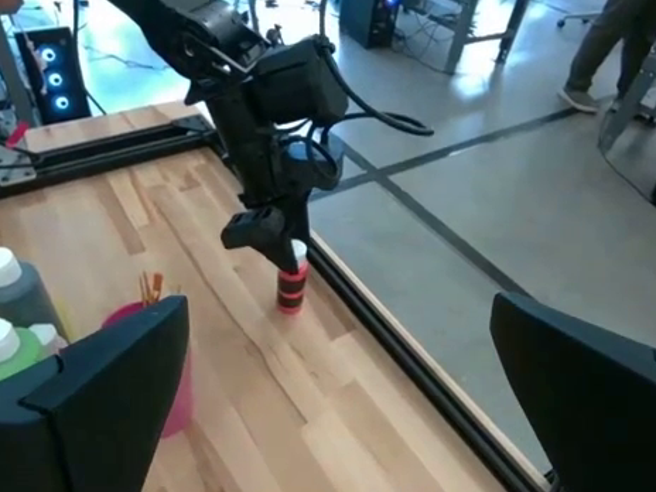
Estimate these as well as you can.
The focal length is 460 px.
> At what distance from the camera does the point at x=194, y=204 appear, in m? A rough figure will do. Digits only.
0.7
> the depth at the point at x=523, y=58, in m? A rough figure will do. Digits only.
3.6
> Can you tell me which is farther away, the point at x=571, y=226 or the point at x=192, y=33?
point at x=571, y=226
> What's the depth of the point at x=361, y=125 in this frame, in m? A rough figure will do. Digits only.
2.6
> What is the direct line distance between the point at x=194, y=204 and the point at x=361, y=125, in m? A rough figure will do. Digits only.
2.1
